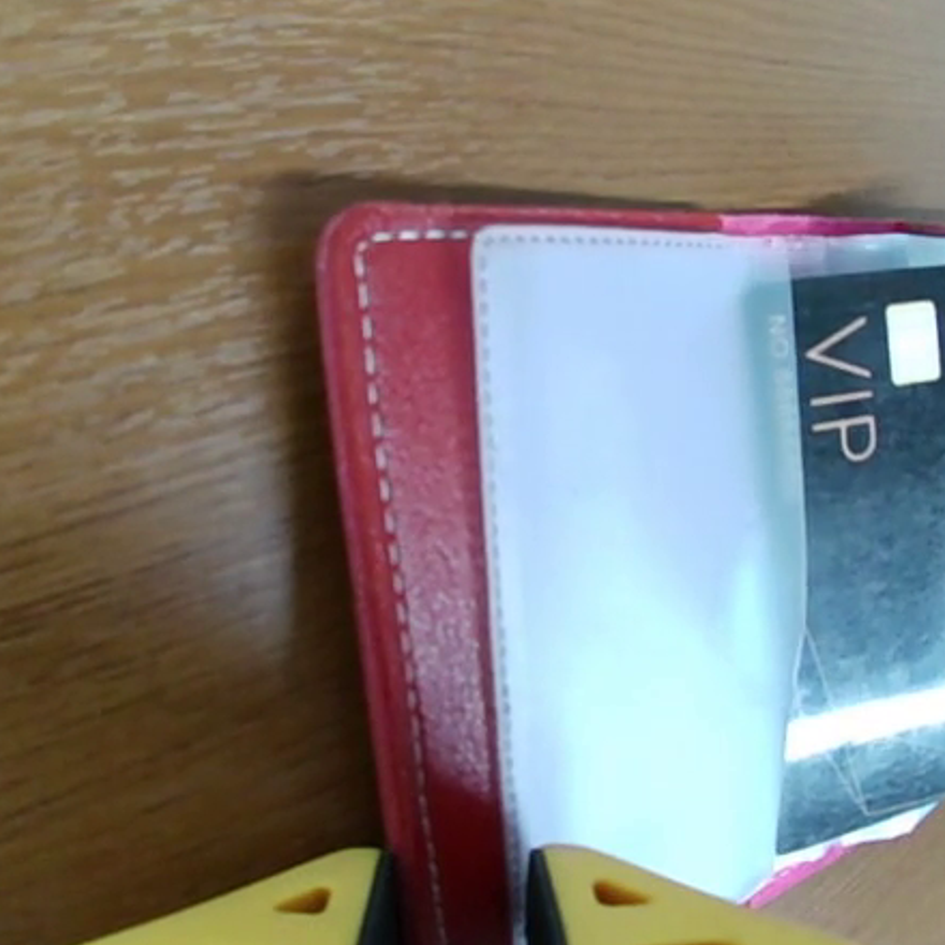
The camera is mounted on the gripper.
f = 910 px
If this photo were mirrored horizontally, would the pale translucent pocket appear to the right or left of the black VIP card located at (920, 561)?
Right

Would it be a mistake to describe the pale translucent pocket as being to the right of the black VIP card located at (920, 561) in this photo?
Yes

